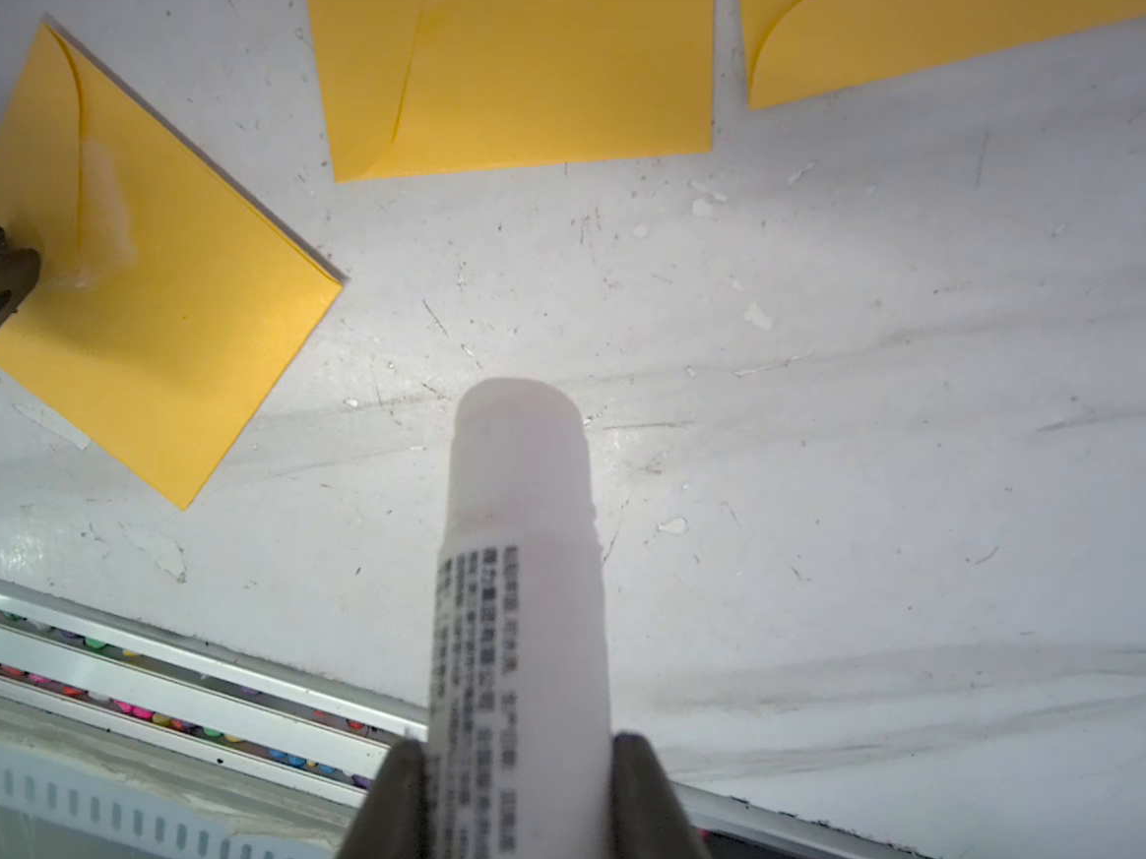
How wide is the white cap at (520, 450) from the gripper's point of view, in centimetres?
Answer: It measures about 2.1 cm.
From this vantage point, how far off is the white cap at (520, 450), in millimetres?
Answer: Depth: 99 mm.
